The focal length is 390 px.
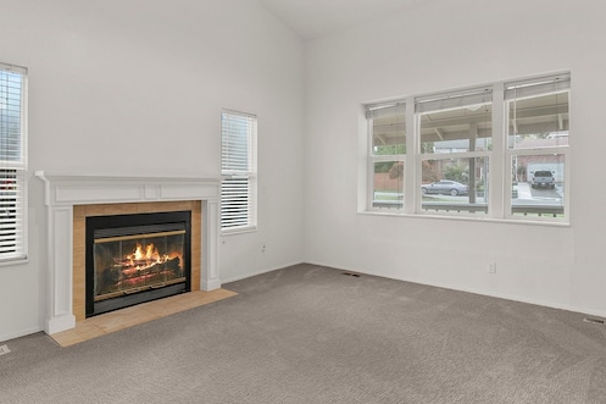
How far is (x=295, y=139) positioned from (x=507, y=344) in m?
3.91

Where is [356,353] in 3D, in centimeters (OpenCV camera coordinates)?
(40, 113, 297)

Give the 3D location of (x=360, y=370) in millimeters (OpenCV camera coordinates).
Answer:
(388, 1147, 2707)

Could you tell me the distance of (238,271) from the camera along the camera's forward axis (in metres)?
5.13

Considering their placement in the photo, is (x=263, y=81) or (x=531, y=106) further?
(x=263, y=81)

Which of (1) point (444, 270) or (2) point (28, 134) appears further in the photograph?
(1) point (444, 270)

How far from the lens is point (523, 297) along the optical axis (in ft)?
14.0

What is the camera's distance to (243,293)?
14.8 feet

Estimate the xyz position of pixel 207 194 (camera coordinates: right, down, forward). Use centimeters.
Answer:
(-112, -9, 455)

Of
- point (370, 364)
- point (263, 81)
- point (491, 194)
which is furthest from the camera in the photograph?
point (263, 81)

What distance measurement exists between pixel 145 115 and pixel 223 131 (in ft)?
3.57

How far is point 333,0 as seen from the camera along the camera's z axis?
16.3ft

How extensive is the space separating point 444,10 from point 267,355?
433 cm

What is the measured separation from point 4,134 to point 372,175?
4.28 metres

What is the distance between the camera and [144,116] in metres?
4.00

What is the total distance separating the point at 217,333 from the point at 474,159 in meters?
3.51

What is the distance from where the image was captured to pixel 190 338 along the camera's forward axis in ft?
10.5

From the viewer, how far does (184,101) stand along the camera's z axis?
439cm

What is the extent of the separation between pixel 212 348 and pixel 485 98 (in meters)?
3.99

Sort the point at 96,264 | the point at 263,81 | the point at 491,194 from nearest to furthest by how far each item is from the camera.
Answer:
1. the point at 96,264
2. the point at 491,194
3. the point at 263,81

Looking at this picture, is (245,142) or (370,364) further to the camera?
(245,142)

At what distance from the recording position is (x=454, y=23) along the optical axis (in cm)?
460

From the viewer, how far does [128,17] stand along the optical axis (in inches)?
151
